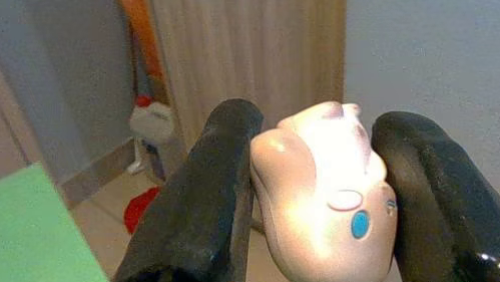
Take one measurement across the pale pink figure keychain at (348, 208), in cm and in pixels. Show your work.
Physical span ~ 2.6 cm
Edges: (265, 235), (394, 194)
Span in pixels = sqrt((394 - 265)**2 + (235 - 194)**2) = 135 px
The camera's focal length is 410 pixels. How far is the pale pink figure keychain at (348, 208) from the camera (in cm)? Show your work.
Distance from the camera = focal length * physical span / span in pixels = 410 * 2.6 / 135 = 7.9 cm
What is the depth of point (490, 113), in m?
0.34
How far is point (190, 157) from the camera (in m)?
0.07
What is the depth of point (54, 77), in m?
0.93
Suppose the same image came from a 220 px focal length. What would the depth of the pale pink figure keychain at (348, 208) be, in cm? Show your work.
Distance from the camera = focal length * physical span / span in pixels = 220 * 2.6 / 135 = 4.2 cm
